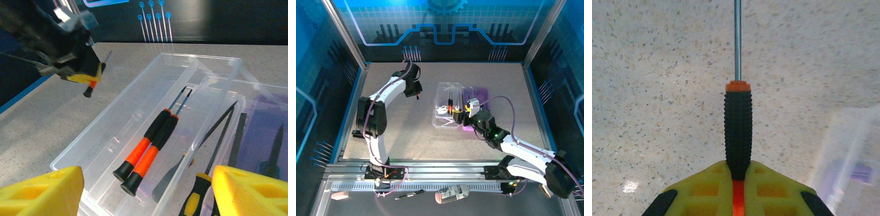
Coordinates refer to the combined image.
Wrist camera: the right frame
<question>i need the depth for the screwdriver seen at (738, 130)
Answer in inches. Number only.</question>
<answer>3.1</answer>
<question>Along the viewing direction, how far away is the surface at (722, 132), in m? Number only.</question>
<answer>0.182</answer>
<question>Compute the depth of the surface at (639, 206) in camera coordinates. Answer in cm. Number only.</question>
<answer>17.6</answer>
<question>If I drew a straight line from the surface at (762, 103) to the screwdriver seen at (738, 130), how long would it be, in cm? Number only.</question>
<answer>11.2</answer>
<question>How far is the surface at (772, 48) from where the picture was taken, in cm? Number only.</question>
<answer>18.0</answer>
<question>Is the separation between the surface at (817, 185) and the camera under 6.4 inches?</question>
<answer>No.</answer>
